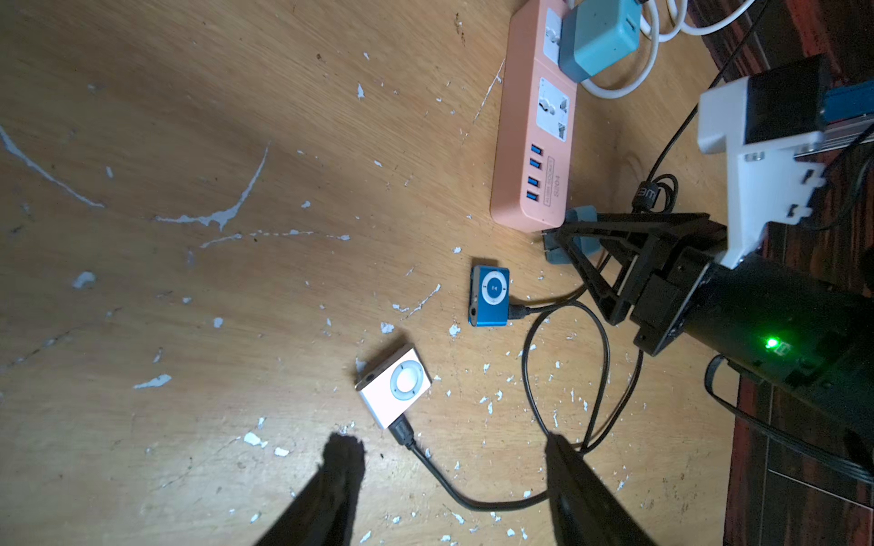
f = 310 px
The gap from the gripper tips to the boxy teal charger near <599, 39> is around 25 centimetres.
In the gripper frame, the vertical correction needed to align with the black lead near <470, 503> is 15 centimetres down.
The fingertips would draw level with the black lead near <470, 503> after a forward move of 7 centimetres.
